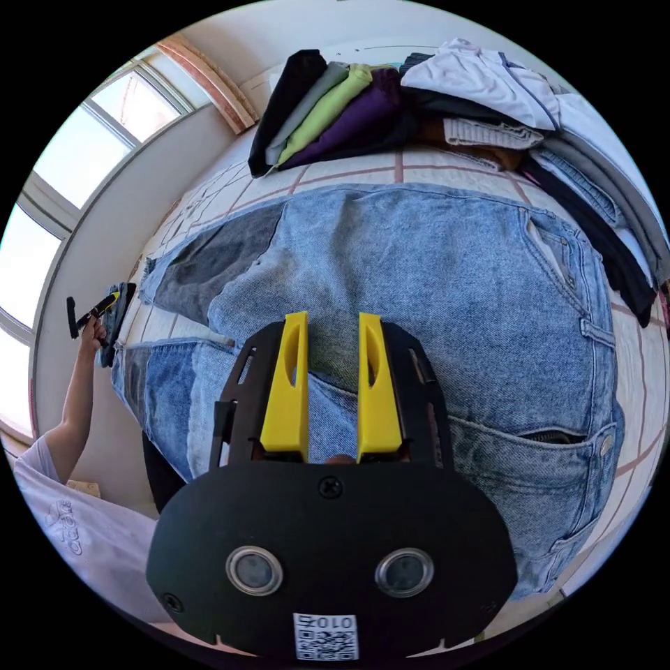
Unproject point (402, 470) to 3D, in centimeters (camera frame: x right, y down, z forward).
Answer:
(2.0, 3.7, 4.8)

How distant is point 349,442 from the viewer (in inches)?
4.72

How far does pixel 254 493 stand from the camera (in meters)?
0.042

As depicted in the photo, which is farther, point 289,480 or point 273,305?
point 273,305

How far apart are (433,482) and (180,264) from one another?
40.8 cm

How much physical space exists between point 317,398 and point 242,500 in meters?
0.094

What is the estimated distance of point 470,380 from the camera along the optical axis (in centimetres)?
10.0

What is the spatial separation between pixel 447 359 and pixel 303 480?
104 mm

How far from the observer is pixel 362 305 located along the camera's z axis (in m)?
0.138

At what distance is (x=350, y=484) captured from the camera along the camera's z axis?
46 mm

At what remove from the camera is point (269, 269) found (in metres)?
0.179

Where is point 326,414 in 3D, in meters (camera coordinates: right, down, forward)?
(-0.005, 0.049, 0.129)

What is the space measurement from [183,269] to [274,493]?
0.350m

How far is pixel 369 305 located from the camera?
137 mm

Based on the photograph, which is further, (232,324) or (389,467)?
(232,324)

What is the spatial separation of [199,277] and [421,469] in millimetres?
321

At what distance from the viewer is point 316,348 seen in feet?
0.466

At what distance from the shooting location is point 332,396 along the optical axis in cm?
12.6

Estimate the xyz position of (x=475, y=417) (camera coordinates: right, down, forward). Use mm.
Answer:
(81, 42, 91)

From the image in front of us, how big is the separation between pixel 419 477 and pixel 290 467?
0.124ft

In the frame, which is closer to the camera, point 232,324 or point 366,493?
point 366,493
